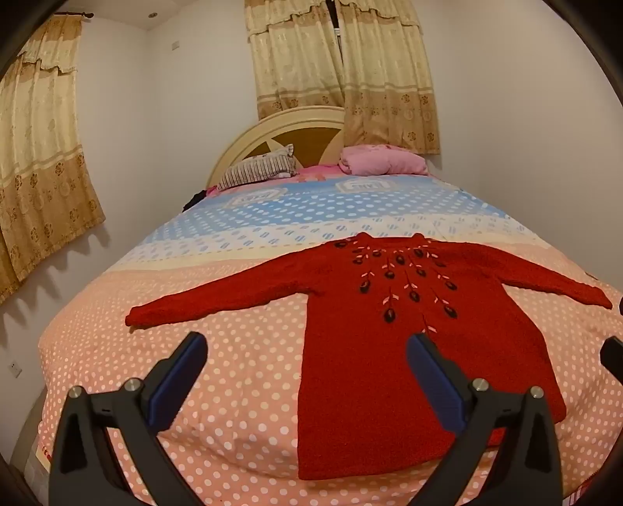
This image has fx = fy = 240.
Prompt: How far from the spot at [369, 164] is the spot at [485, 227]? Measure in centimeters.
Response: Approximately 94.3 centimeters.

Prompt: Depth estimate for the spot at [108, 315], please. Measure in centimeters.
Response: Looks like 41.8 centimeters.

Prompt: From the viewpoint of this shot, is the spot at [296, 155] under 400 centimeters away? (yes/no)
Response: Yes

